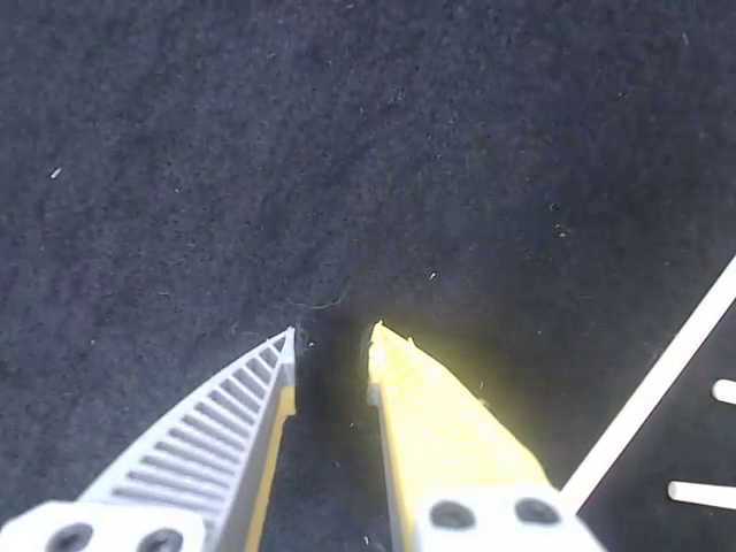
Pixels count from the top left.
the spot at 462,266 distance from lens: 13.7 centimetres
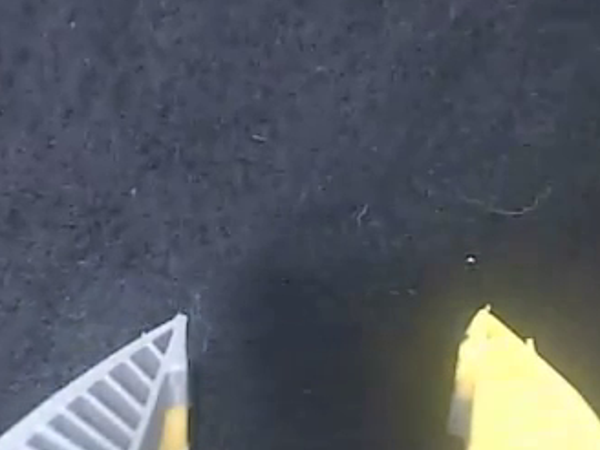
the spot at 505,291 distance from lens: 13.9 centimetres
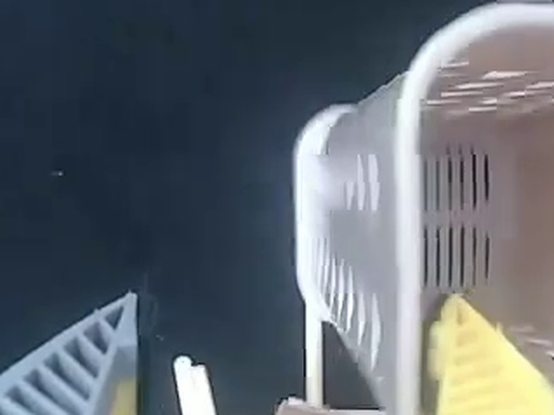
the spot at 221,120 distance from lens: 26.7 centimetres
